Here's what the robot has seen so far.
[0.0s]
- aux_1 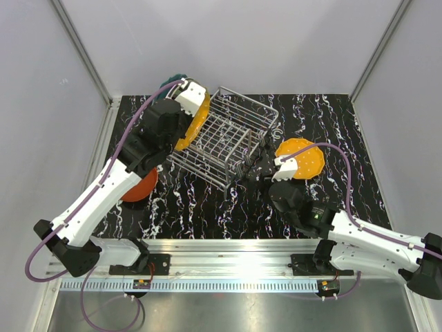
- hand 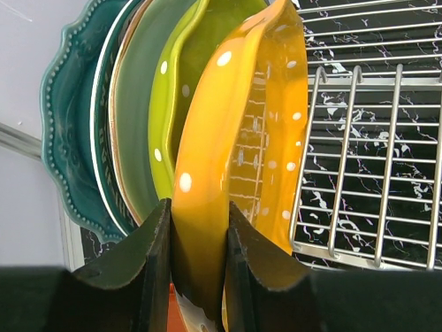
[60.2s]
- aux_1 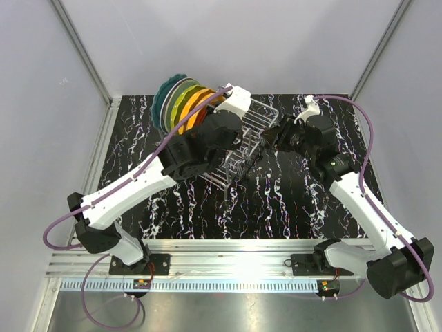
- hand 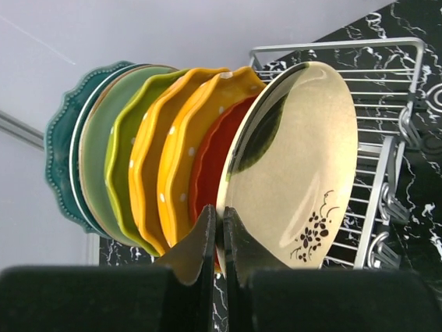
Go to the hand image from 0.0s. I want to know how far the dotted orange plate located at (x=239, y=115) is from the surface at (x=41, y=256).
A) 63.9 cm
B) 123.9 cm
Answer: A)
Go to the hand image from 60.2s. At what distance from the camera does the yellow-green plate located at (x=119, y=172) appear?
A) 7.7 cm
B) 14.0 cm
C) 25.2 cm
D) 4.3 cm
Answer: C)
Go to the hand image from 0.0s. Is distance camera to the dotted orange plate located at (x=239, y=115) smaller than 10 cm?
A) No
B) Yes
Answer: A)
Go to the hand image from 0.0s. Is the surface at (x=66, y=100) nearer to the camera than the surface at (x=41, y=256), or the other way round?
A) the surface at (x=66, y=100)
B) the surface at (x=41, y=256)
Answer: A)
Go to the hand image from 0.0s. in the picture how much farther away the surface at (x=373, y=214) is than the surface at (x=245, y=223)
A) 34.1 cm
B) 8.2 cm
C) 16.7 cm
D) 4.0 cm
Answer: A)
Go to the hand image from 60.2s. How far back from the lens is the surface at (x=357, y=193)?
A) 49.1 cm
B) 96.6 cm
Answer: A)
